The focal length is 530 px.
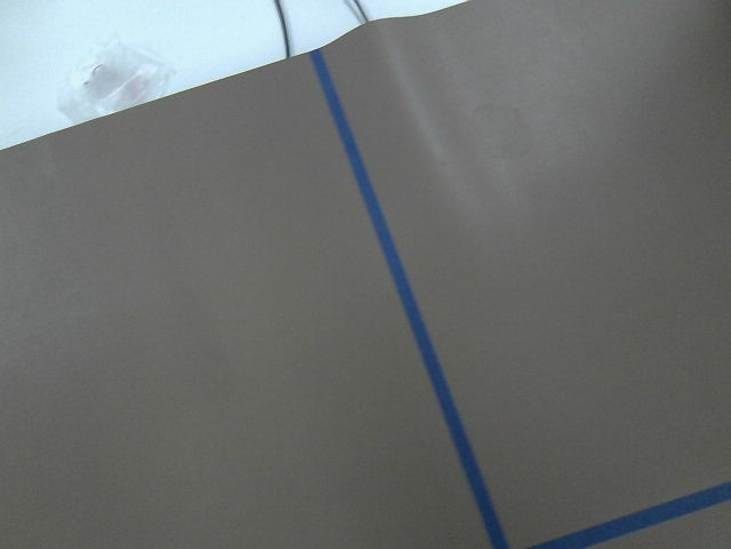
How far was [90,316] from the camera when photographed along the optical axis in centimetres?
39.6

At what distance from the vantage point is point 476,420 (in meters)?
0.35

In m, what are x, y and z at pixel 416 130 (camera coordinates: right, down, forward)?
(0.039, -0.112, 0.408)

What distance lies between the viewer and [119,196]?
417 mm

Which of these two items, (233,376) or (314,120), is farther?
(314,120)

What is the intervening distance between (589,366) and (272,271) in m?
0.23

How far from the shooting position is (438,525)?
0.34m

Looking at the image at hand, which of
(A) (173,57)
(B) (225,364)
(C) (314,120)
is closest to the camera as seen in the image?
(B) (225,364)

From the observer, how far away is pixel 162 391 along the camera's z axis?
37.8cm

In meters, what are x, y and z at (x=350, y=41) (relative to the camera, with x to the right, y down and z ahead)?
(-0.013, -0.192, 0.433)

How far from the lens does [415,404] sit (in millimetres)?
361

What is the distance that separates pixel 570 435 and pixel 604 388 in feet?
0.13

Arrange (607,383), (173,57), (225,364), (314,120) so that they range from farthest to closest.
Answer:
1. (173,57)
2. (314,120)
3. (225,364)
4. (607,383)

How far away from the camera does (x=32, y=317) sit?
15.74 inches

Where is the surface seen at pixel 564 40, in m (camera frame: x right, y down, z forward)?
(0.157, -0.185, 0.416)

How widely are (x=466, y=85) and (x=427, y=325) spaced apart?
19.1cm

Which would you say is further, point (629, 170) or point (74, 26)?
point (74, 26)

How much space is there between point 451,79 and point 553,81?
7.8 cm

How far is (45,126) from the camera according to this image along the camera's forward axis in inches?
21.75

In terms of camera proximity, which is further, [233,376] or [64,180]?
[64,180]

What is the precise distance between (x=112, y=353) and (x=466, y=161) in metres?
0.30

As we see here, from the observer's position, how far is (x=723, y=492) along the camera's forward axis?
332mm

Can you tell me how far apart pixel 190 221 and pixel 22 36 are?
0.38 meters
